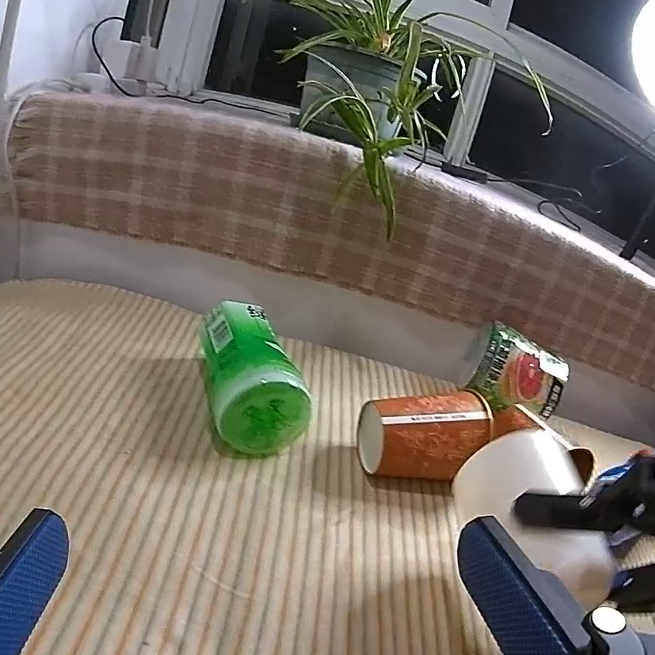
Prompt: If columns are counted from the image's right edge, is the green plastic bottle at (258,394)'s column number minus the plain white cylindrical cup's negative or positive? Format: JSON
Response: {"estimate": "positive"}

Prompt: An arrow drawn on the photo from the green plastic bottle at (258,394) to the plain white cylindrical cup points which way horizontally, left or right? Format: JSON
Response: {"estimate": "right"}

